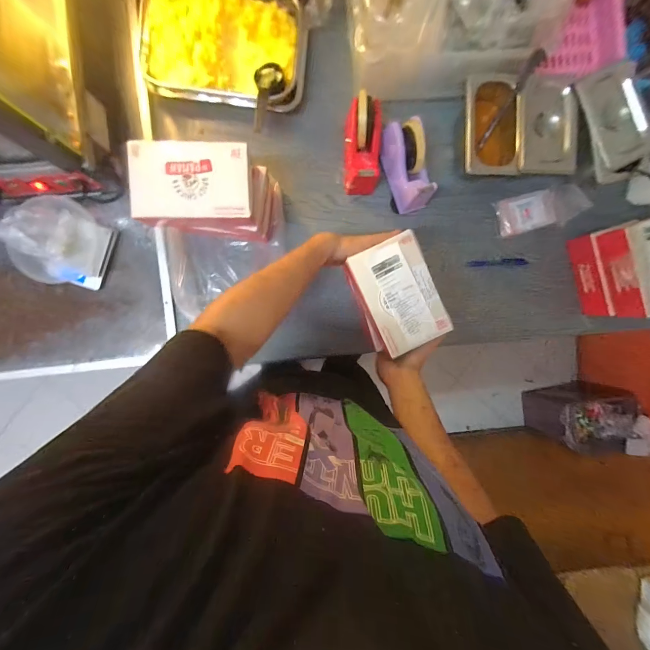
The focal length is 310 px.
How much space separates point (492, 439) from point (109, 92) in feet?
6.031

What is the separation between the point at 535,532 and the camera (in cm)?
125.2

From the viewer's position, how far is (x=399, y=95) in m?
0.621

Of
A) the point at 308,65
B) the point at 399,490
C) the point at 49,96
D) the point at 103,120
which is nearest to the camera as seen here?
the point at 399,490

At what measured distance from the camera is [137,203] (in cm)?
45.3

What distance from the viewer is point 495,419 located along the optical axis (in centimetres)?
152.9

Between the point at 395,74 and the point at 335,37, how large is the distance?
13.6 centimetres

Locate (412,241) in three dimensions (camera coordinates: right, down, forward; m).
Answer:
(0.133, -0.128, 0.474)

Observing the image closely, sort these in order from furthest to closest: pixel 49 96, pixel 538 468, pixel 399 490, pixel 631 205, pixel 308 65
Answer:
pixel 538 468 → pixel 631 205 → pixel 308 65 → pixel 49 96 → pixel 399 490

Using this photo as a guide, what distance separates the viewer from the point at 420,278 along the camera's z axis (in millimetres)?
484

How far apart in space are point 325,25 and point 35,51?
1.561ft

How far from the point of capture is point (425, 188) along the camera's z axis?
589mm

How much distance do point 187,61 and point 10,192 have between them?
15.72 inches

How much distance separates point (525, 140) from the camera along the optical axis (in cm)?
58.2

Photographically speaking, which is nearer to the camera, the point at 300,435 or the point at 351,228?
the point at 300,435

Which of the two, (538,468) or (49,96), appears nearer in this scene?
(49,96)

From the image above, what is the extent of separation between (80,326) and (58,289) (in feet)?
0.278

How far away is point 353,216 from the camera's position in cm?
67.3

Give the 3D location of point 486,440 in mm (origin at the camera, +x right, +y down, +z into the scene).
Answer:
(805, 575, 1544)

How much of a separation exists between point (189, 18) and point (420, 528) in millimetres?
852

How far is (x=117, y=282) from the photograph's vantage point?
639mm

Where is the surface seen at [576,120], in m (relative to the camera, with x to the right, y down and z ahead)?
(0.476, -0.386, 0.587)

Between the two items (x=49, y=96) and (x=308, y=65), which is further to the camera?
(x=308, y=65)
